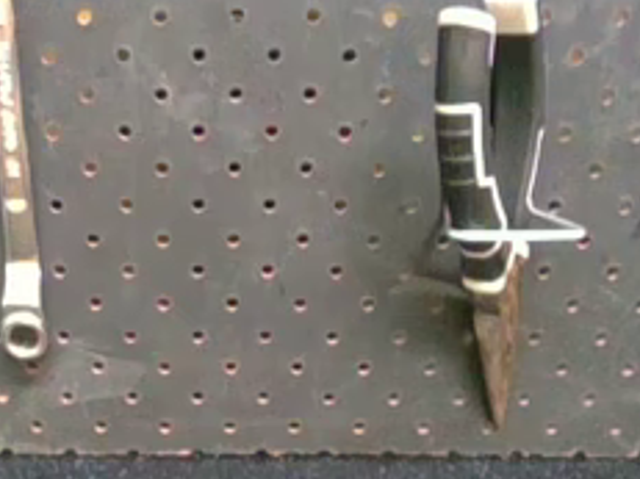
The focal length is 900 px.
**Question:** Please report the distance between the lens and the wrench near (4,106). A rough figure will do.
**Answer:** 30 centimetres

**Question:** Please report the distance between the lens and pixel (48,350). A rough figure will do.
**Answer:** 34 centimetres

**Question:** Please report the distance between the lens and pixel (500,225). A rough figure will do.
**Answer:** 31 centimetres

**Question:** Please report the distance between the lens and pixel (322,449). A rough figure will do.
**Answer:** 36 centimetres

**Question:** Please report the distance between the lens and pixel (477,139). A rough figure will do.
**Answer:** 29 centimetres

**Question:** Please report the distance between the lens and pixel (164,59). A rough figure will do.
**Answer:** 31 centimetres

